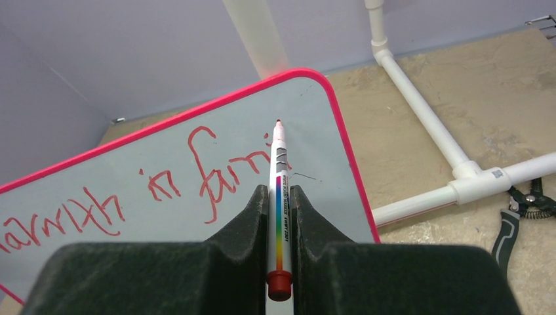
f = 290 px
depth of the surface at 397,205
39.0 centimeters

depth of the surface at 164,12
63.1 centimeters

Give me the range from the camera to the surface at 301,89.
20.5 centimeters

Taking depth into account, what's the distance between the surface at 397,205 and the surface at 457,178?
9.2 centimeters

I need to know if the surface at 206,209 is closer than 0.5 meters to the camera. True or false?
True

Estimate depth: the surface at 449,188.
38.1 centimeters

